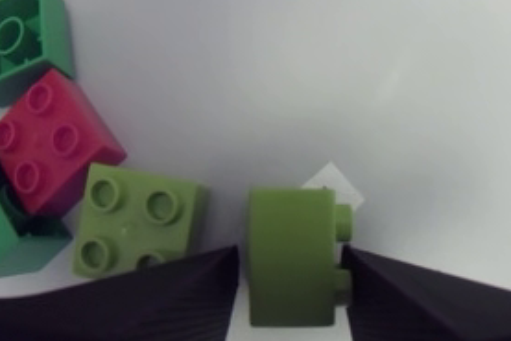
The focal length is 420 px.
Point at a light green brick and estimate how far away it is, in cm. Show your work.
Location: (292, 257)
Opposite edges: (246, 258), (334, 258)
Span in the image = 334 - 246 = 88 px
Real span ~ 1.9 cm
Depth = focal length * real span / span in the image = 420 * 1.9 / 88 = 9.1 cm
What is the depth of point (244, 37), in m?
0.131
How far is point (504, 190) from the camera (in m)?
0.125
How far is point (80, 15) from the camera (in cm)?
13.2
